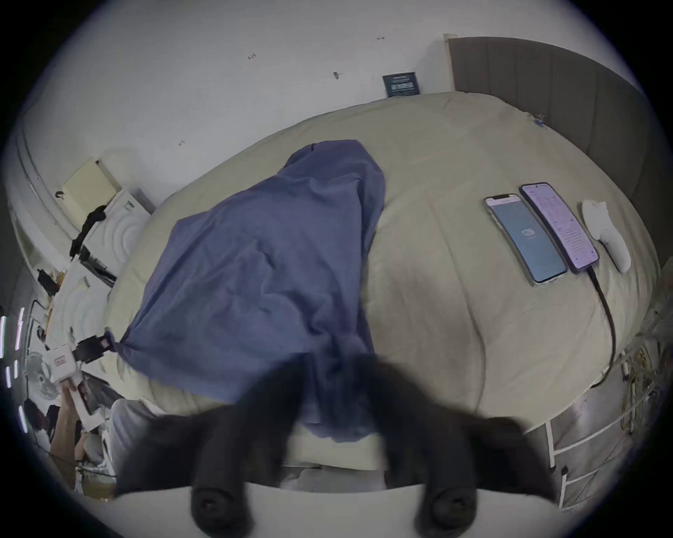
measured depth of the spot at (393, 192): 0.283 m
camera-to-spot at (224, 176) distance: 0.655 m
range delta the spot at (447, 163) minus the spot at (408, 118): -0.158 m
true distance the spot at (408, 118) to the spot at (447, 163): 0.295 m
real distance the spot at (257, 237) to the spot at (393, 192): 0.221 m
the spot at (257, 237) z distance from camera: 0.290 m
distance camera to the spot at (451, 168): 0.272 m
